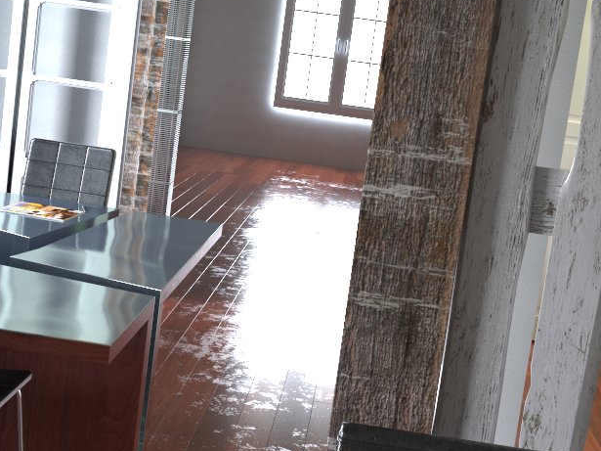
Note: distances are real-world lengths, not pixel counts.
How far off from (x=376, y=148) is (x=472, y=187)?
0.19 metres

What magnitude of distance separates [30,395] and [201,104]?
8.57 metres

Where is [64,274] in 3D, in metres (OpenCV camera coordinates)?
(-0.83, 0.17, 3.12)

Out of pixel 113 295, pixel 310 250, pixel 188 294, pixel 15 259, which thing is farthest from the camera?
pixel 310 250

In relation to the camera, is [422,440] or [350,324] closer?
[422,440]

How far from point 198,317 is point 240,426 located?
1305 mm

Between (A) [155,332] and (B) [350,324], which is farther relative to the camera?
(A) [155,332]

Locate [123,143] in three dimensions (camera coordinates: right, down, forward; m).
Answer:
(-0.98, -0.46, 4.81)

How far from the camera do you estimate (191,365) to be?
4.15m

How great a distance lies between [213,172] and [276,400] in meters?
5.97

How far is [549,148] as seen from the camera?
5.72 ft

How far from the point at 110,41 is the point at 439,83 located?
11.8 feet

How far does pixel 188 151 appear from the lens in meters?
11.0

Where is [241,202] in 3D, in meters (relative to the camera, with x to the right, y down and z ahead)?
(-0.55, -0.21, 8.14)

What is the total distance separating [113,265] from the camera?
3.22 meters

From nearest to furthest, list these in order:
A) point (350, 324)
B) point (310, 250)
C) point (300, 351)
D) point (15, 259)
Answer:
point (350, 324), point (15, 259), point (300, 351), point (310, 250)

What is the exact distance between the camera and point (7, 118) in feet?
15.9

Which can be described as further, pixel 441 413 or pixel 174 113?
pixel 174 113

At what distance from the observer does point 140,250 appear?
3.47 m

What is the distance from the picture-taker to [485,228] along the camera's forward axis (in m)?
1.52

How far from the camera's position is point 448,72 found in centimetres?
143

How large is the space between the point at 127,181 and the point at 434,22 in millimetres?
3624

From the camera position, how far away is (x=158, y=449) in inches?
131
